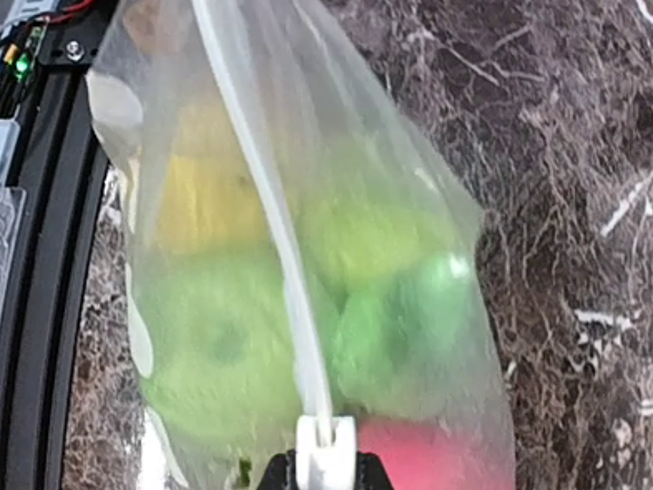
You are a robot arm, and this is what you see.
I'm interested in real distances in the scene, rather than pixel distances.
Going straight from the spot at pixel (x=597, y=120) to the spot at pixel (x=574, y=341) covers 0.150 m.
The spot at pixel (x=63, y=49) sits 0.376 m from the camera.
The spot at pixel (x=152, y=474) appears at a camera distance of 0.301 m.
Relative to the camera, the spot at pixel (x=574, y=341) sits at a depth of 0.312 m.
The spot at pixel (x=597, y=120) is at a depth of 0.350 m.
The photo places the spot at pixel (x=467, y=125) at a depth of 0.352 m.
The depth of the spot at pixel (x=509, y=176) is 0.342 m.
